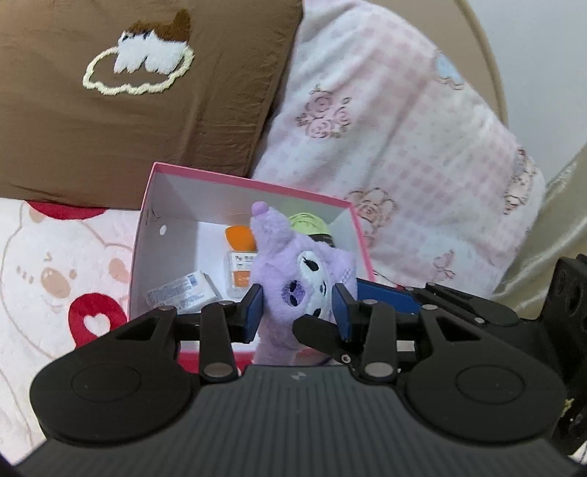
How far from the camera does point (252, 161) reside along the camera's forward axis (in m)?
0.407

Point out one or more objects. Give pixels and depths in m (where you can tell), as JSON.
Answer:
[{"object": "pink checked pillow", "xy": [404, 147], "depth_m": 0.372}, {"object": "brown pillow", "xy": [110, 92], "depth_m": 0.246}, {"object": "purple plush toy", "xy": [294, 272], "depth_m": 0.144}, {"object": "small white carton", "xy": [183, 294], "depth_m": 0.300}, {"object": "bear-print bedsheet", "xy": [55, 279]}, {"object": "orange-and-white packet", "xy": [240, 272], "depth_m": 0.342}]

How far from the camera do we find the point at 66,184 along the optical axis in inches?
10.42

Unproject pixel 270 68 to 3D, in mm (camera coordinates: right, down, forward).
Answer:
(-33, -201, 307)

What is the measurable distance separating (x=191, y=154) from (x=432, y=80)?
34.0 cm

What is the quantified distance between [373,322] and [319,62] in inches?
13.32

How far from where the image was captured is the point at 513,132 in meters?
0.422

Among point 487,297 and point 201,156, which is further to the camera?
point 487,297

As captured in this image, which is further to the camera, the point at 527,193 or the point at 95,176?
the point at 527,193

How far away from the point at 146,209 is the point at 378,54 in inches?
13.22

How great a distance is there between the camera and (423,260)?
470 millimetres

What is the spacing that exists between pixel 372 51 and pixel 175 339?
0.354m

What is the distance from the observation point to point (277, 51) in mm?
302

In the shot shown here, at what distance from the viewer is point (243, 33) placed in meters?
0.269

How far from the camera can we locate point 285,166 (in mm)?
379

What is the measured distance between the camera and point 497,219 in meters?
0.444

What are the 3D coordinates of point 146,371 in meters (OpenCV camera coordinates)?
(-0.037, 0.036, 0.054)

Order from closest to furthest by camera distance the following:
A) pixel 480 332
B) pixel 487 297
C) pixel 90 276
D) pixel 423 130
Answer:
1. pixel 480 332
2. pixel 90 276
3. pixel 423 130
4. pixel 487 297
